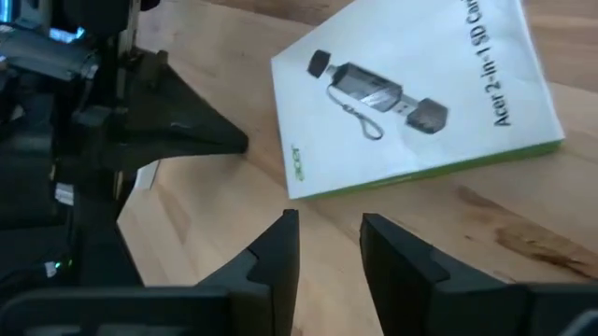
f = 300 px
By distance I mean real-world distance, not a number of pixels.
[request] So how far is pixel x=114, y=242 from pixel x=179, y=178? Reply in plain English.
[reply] A straight line from pixel x=114, y=242 to pixel x=179, y=178 would be 24.8 cm long.
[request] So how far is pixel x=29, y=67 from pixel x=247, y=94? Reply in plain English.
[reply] A straight line from pixel x=29, y=67 to pixel x=247, y=94 would be 12.7 cm long.
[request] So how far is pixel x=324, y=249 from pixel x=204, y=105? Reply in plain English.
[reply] A straight line from pixel x=324, y=249 to pixel x=204, y=105 would be 12.2 cm long.
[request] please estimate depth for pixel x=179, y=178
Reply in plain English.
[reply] From where the picture was taken, pixel x=179, y=178 is about 30.0 cm away.
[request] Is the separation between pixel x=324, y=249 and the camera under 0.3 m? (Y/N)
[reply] Y.
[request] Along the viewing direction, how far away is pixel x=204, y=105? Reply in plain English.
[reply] Pixel x=204, y=105 is at a depth of 20.2 cm.
